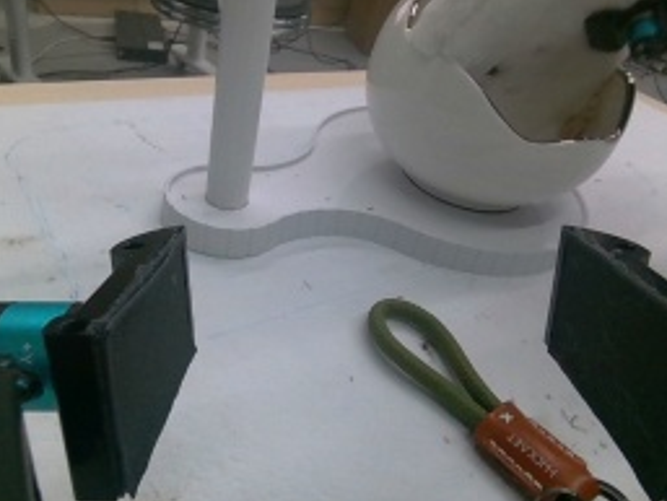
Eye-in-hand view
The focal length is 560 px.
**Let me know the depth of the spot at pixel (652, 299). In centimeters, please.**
About 8.1 centimeters.

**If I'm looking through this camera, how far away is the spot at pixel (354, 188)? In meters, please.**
Depth: 0.298 meters.

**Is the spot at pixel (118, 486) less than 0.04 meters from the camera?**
no

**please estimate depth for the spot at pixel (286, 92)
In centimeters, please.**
I'd say 41.2 centimeters.

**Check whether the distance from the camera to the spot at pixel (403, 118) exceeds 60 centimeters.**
no

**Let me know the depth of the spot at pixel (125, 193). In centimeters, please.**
The camera is 27.1 centimeters from the spot at pixel (125, 193).

